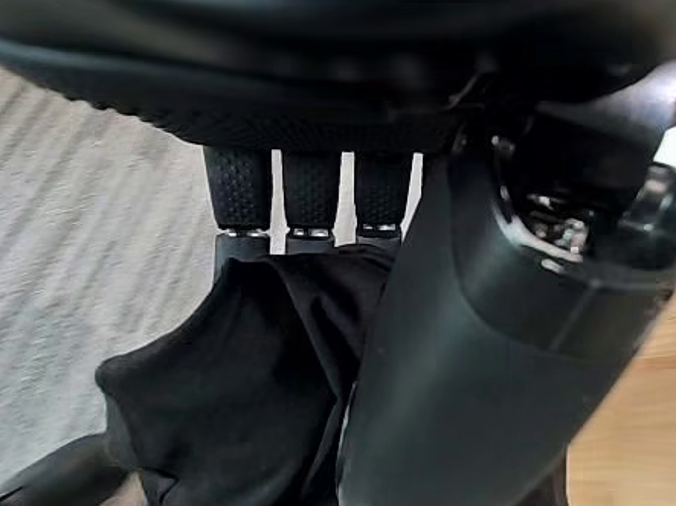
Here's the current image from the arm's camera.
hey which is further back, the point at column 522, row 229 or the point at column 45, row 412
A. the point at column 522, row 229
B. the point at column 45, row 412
B.
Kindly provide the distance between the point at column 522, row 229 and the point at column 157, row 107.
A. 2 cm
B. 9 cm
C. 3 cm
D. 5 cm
D.
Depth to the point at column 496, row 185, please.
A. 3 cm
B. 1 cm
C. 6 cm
C.
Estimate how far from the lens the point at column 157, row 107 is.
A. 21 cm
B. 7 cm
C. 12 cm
B.
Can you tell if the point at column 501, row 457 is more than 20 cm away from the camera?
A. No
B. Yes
A.
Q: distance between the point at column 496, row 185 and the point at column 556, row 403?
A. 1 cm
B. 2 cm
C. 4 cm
C.
